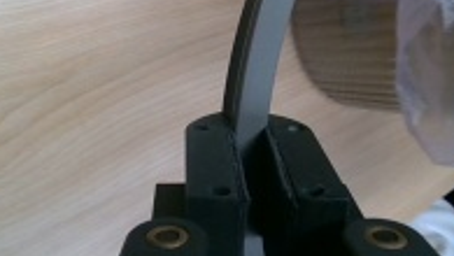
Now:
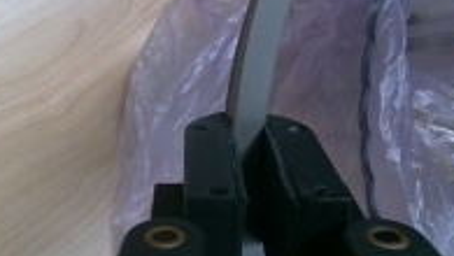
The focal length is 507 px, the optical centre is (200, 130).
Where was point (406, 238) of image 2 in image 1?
on the gripper
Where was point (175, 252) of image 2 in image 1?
on the gripper
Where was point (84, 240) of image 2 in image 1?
hidden
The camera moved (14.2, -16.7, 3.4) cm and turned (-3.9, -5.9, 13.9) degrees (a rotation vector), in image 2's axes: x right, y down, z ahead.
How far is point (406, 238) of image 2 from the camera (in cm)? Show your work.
In image 1: it moves with the camera, so can't triangulate
Estimated depth ≈ 7.2 cm
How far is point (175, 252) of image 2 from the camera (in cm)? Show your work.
In image 1: it moves with the camera, so can't triangulate
Estimated depth ≈ 6.9 cm
